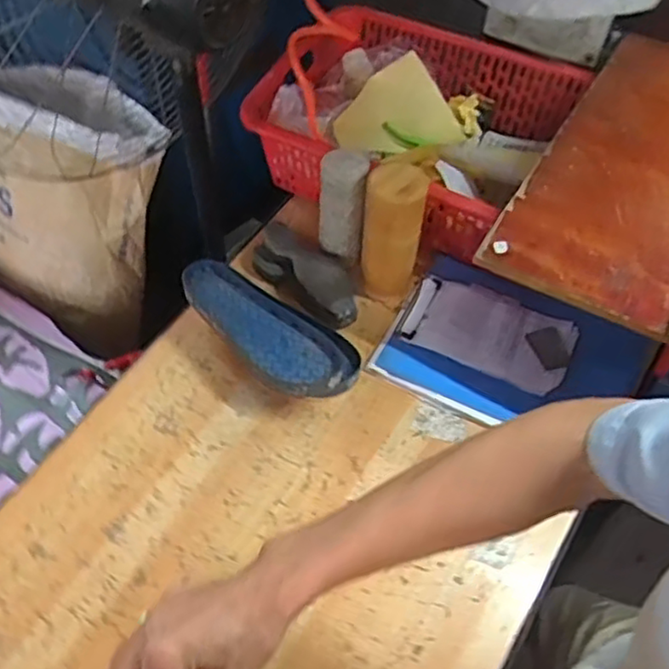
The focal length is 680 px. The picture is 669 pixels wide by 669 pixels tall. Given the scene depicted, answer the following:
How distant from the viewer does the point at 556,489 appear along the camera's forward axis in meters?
0.465

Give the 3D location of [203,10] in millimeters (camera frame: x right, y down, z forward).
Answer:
(-161, -395, 836)

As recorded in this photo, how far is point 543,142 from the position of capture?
3.841 ft

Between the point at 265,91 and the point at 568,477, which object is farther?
the point at 265,91

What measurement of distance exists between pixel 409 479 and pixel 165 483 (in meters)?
0.484

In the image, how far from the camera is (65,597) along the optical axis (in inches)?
30.77

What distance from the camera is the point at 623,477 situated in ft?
1.346

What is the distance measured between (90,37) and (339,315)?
872 mm

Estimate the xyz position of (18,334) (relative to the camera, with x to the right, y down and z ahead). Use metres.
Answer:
(-0.693, -0.001, 1.442)

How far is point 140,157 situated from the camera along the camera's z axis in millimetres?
1415

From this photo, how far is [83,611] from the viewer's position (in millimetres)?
771

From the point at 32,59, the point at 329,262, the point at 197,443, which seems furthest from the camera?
the point at 32,59

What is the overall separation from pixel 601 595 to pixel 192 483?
0.601 meters

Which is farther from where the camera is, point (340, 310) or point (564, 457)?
point (340, 310)

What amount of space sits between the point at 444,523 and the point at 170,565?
46.1cm

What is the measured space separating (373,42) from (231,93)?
639mm

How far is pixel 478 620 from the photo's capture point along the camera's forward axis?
77.5 cm

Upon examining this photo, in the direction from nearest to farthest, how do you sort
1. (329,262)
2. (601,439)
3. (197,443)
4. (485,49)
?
(601,439), (197,443), (329,262), (485,49)

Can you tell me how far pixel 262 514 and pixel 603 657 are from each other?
15.86 inches

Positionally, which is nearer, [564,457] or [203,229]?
[564,457]

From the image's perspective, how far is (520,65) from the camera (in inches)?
43.36

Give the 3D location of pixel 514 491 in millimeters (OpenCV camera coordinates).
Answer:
(119, 105, 461)

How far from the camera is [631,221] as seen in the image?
839 mm
